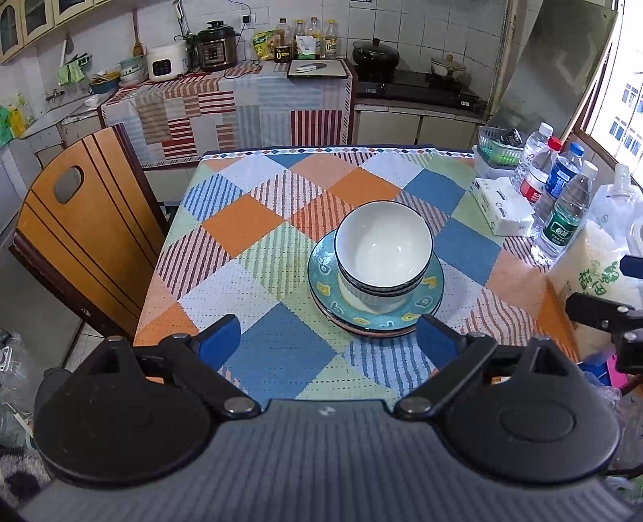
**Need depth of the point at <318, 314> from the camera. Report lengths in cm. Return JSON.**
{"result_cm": 42.5}

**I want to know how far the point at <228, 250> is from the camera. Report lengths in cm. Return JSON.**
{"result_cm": 50.4}

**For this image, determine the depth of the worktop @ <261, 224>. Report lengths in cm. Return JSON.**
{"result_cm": 54.9}

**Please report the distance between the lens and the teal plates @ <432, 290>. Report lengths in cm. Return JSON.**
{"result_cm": 40.7}

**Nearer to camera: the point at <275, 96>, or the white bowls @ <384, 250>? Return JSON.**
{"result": "white bowls @ <384, 250>"}

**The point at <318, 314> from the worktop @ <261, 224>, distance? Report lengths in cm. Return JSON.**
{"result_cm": 21.5}

